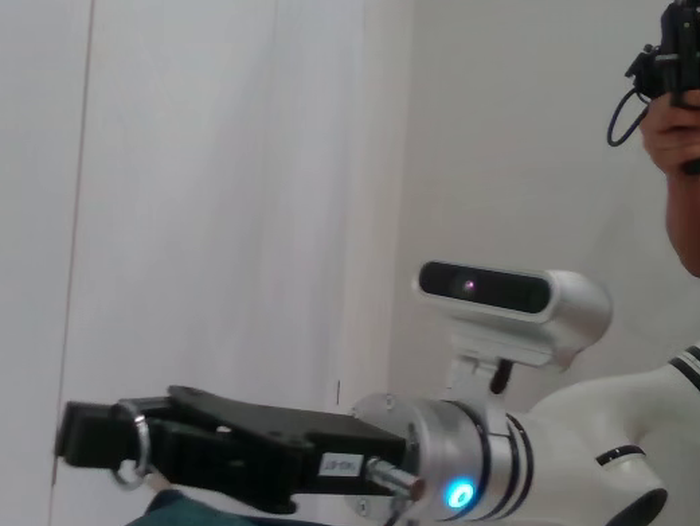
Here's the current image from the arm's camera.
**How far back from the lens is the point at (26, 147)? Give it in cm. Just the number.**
59.7

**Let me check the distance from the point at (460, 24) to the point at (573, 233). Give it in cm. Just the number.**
46.6

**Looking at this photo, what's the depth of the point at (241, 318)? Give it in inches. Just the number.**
37.4

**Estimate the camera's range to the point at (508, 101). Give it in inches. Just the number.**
62.3

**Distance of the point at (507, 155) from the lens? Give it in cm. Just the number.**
157.9

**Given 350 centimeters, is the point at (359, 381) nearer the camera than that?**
yes

